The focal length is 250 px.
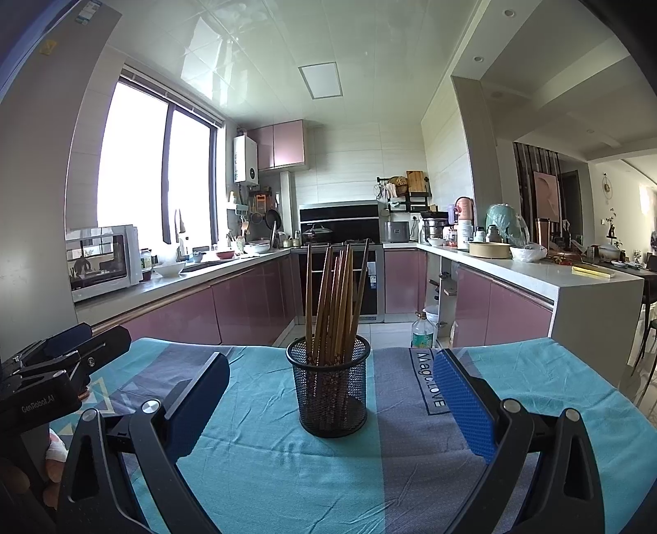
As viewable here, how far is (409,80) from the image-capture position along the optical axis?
1.558m

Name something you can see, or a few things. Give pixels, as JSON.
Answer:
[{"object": "black wire-mesh holder", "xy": [333, 401]}]

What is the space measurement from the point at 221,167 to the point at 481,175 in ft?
7.486

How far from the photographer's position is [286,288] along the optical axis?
92.85 inches

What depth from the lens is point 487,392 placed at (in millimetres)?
73

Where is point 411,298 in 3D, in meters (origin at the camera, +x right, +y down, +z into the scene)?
(0.792, 0.144, 2.361)

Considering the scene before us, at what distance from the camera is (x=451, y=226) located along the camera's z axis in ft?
5.870

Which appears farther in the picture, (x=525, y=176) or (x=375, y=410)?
(x=525, y=176)

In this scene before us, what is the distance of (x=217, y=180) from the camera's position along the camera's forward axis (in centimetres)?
214.3

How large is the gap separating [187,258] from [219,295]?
0.575m

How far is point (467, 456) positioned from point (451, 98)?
2215mm

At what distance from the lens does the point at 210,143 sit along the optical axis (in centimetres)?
201.8

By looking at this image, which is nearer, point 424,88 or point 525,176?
point 424,88

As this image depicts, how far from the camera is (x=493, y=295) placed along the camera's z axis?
0.823 metres

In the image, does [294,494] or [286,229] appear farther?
[286,229]

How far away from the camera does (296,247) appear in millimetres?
2593

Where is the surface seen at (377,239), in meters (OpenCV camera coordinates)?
(0.512, -0.474, 2.639)

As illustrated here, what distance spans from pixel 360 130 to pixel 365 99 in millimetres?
587
